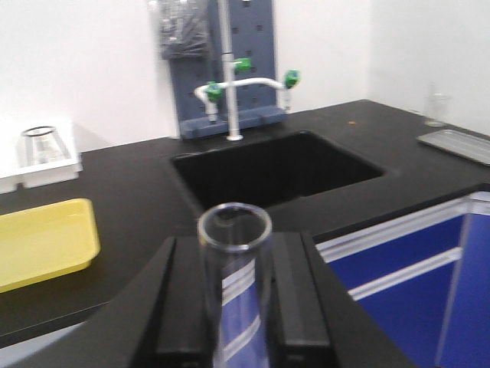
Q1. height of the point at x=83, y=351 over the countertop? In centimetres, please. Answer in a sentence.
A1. Its height is 39.1 centimetres.

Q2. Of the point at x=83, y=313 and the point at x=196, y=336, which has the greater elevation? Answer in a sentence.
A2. The point at x=196, y=336 is higher.

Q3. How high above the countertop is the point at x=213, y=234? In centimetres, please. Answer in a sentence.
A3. Its height is 39.1 centimetres.

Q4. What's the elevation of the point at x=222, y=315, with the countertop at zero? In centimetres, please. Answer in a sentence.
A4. It's 37.1 centimetres up.

